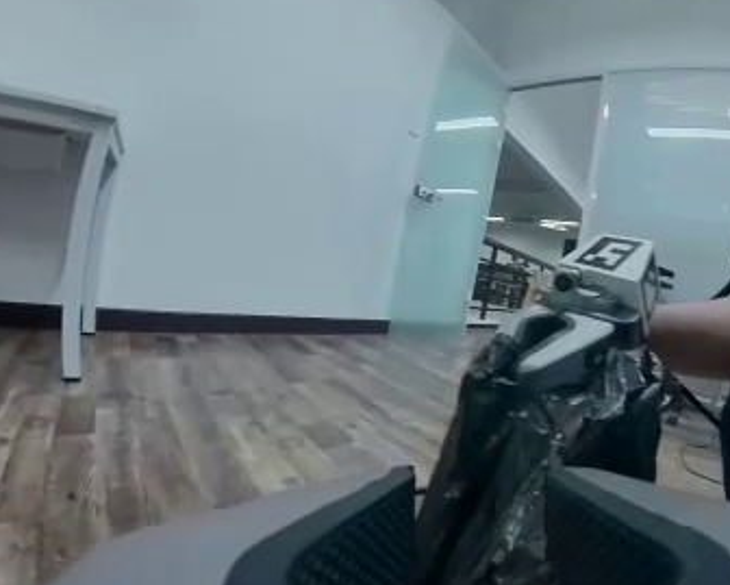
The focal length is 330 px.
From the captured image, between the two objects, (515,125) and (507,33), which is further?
(515,125)

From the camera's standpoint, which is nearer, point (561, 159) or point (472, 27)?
point (472, 27)

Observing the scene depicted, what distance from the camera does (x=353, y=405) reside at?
1092 millimetres

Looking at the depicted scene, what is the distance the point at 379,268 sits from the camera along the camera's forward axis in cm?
221.4

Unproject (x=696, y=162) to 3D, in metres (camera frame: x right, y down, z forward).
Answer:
(2.028, -0.919, 1.326)

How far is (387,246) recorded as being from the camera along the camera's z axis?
87.43 inches

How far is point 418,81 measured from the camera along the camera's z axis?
2086mm

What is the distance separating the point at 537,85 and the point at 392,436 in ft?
9.75

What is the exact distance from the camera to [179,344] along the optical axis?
1450 millimetres

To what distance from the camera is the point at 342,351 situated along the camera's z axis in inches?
69.14

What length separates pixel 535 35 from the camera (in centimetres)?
226.1

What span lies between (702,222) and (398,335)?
7.286 feet

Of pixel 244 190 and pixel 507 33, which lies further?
pixel 507 33

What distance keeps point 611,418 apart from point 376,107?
2203mm

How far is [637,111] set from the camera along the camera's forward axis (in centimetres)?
163.7

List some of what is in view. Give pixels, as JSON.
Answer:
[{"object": "bag", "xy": [492, 477]}, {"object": "white table", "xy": [1, 101]}]

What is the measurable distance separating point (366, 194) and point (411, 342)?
3.302 ft

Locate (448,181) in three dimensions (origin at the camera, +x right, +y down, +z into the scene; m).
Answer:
(0.606, -0.863, 2.409)
